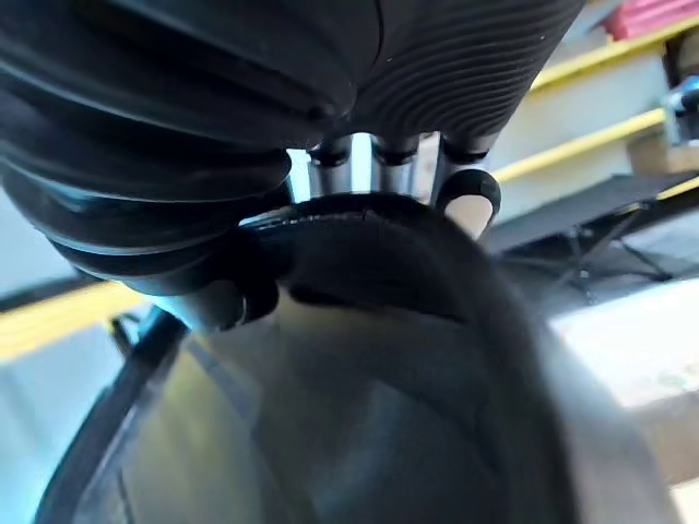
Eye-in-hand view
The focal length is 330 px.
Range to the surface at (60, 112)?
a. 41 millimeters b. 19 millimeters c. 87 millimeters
a
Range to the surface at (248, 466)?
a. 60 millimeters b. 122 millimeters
b
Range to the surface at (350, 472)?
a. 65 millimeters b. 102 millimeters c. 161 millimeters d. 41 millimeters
b
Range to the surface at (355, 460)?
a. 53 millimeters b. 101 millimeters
b
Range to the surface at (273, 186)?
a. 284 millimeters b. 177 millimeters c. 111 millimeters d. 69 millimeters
d
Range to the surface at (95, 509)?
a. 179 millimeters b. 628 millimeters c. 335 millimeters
a
